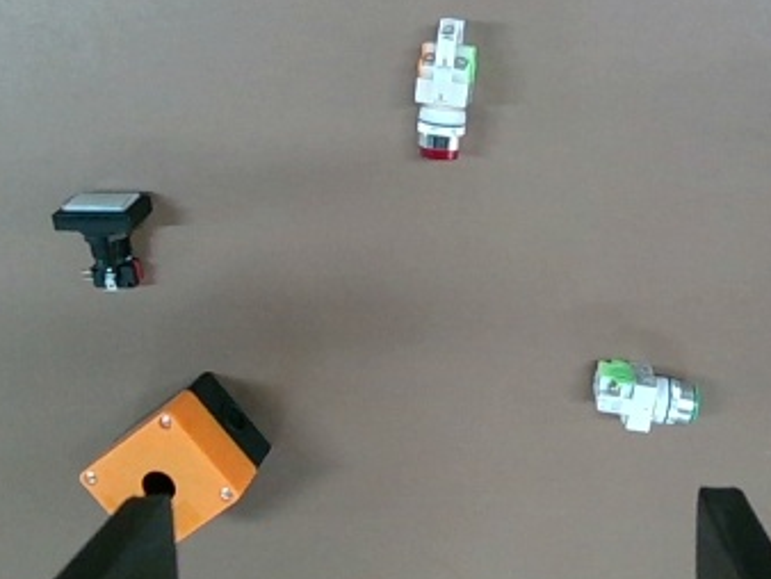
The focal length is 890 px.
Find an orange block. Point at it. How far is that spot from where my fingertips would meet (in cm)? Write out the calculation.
Where the fingertips would meet: at (442, 512), depth ≈ 16.4 cm
Orange block: at (195, 452), depth ≈ 53.2 cm
Ahead = object depth - fingertip depth = 53.2 - 16.4 = 36.8 cm
Right of the fingertips ≈ -17.2 cm
Down from the fingertips ≈ 10.3 cm
Straight-line distance = sqrt(ahead^2 + right^2 + down^2) = sqrt(36.8^2 + (-17.2)^2 + 10.3^2) = 41.9 cm
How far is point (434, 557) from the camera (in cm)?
61.4
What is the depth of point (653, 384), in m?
0.550
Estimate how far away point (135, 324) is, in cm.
59.4
